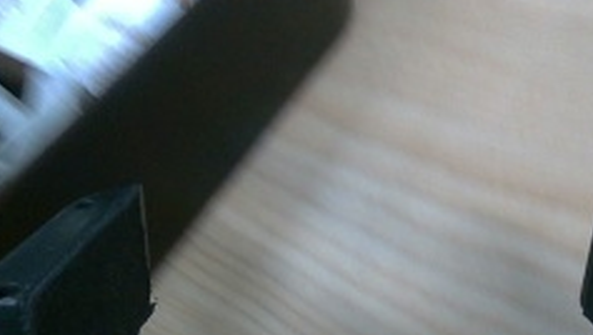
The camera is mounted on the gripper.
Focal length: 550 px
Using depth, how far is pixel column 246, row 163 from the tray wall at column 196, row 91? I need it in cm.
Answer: 4.1
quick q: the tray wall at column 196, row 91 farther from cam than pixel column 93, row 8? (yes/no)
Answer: no
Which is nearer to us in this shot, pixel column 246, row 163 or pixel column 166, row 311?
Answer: pixel column 166, row 311
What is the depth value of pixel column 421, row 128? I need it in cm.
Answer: 17.3
